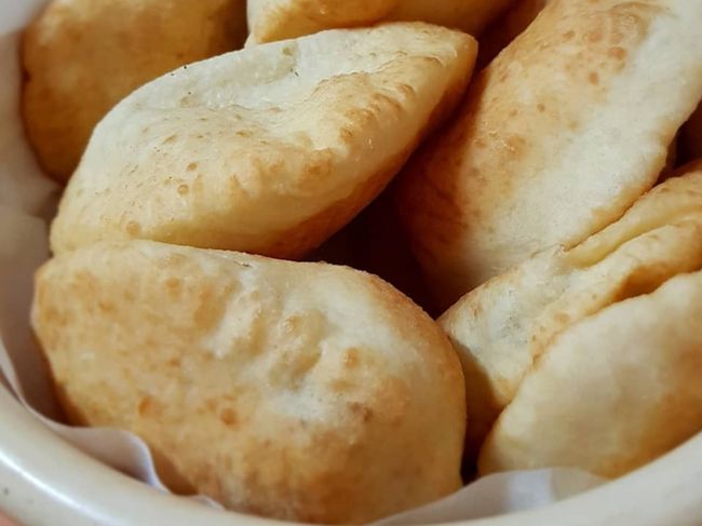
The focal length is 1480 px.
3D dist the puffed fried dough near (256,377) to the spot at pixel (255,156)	2.6 inches.
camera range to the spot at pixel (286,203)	16.2 inches.
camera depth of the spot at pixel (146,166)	17.1 inches.
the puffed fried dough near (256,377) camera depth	14.9 inches.
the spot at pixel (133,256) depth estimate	15.4 inches.
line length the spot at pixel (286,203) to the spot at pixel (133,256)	1.8 inches.
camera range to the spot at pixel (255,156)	16.2 inches.
